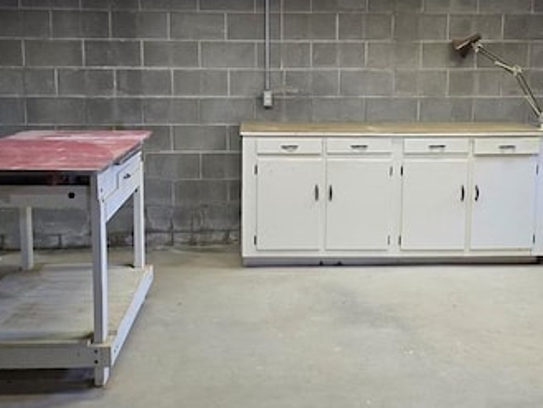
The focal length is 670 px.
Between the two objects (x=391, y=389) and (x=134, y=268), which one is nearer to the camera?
(x=391, y=389)

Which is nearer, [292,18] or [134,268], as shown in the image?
[134,268]

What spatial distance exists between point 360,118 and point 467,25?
106 centimetres

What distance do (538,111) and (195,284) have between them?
2699mm

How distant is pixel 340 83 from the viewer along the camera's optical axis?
505cm

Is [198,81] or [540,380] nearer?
[540,380]

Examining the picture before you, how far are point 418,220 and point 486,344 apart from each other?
138 cm

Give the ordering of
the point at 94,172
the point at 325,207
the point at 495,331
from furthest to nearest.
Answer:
1. the point at 325,207
2. the point at 495,331
3. the point at 94,172

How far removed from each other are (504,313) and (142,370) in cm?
205

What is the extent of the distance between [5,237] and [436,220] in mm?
3152

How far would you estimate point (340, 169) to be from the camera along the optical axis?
15.0 ft

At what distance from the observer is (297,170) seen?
4566mm

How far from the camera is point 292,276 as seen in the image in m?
4.49

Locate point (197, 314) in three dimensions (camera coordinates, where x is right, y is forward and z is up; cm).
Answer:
(-41, 377, -61)

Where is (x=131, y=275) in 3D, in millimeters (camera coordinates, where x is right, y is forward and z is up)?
(-807, 3892, -406)

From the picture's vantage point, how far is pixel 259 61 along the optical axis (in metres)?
4.97

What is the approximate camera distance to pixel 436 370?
10.2ft

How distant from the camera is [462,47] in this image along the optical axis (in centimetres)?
493

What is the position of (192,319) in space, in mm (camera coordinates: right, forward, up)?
(-431, 3697, -626)

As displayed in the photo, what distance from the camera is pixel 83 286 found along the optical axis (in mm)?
3609

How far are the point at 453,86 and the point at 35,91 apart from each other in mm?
3112

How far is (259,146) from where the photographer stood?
178 inches

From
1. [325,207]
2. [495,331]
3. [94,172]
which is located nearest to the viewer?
[94,172]
